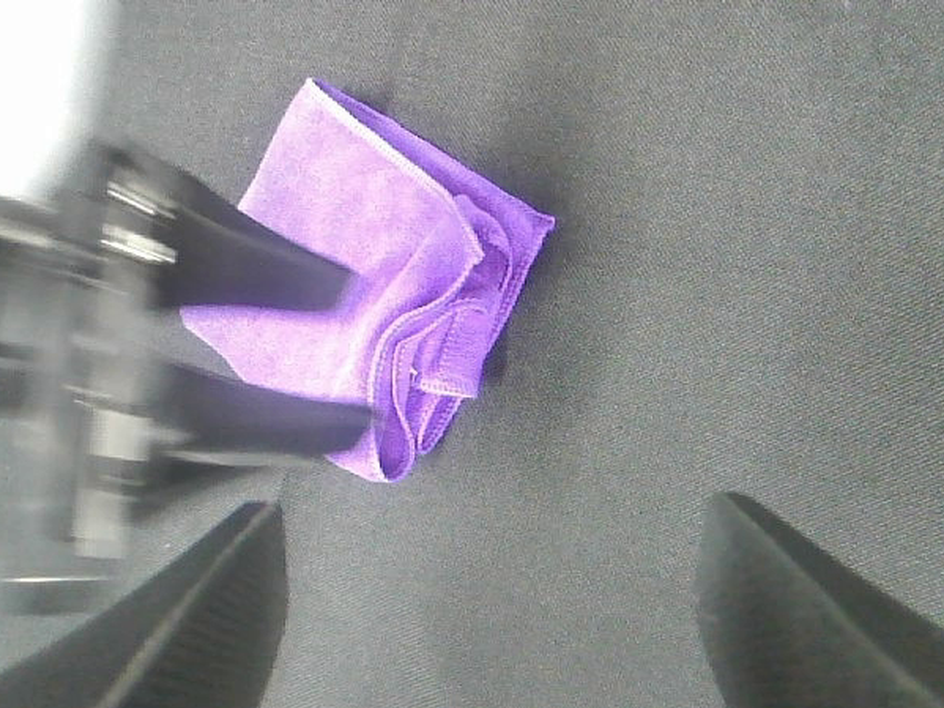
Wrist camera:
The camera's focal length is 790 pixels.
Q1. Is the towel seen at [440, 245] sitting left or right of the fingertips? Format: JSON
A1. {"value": "left"}

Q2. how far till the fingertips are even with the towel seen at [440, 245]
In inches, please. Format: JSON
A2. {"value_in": 10.1}

